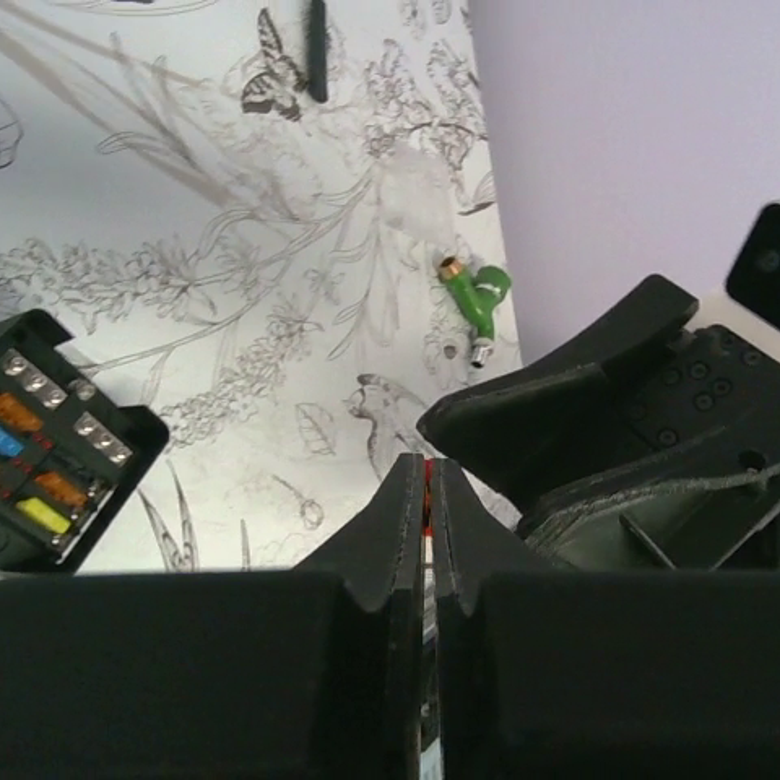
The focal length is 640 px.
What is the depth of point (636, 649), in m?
0.03
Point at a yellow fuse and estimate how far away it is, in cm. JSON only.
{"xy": [33, 507], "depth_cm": 25.5}
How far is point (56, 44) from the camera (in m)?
0.32
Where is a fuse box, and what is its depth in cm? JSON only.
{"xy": [30, 459], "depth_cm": 26.3}
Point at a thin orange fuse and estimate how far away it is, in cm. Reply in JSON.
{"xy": [10, 413], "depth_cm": 25.3}
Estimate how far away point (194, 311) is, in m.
0.37
